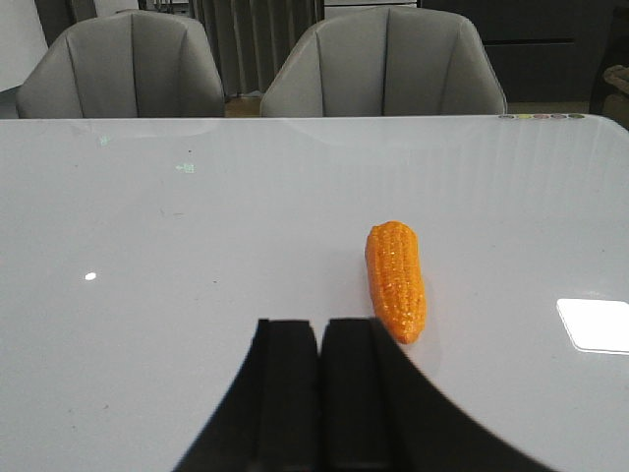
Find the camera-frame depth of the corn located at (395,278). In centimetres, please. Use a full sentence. Measured from the camera, the corn located at (395,278) is 37.2 centimetres away.
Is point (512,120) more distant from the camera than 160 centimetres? no
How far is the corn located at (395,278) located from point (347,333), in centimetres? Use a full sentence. The corn located at (395,278) and point (347,333) sit about 26.8 centimetres from each other.
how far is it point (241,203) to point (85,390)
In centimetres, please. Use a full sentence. Between point (241,203) and point (85,390), the distance is 29.7 centimetres.
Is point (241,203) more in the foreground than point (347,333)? no
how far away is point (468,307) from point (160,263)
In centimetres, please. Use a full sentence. Between point (160,263) and point (468,307), the distance is 28.6 centimetres.
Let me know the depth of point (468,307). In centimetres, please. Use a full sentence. Seen from the camera, point (468,307) lies at a depth of 39.5 centimetres.
